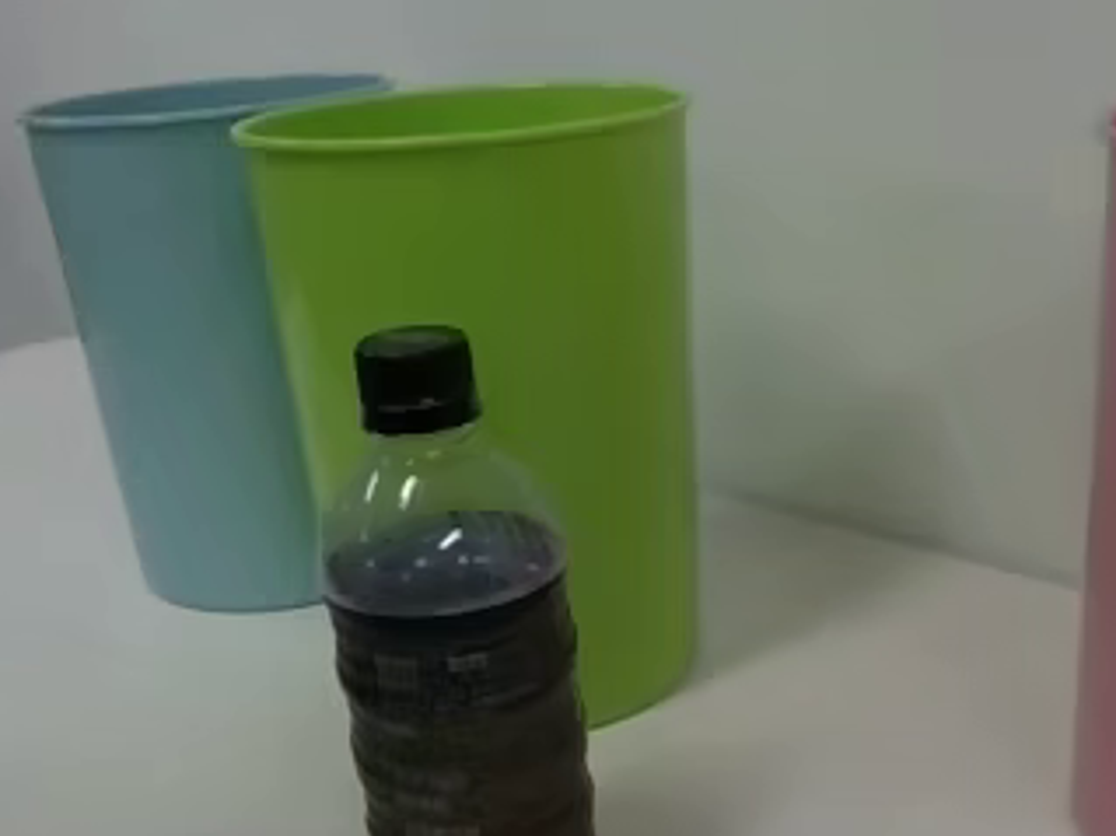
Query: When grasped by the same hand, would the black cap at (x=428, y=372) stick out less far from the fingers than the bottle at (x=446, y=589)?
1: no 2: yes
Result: 2
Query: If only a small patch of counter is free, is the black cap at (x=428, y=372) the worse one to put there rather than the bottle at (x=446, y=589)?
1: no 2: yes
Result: 1
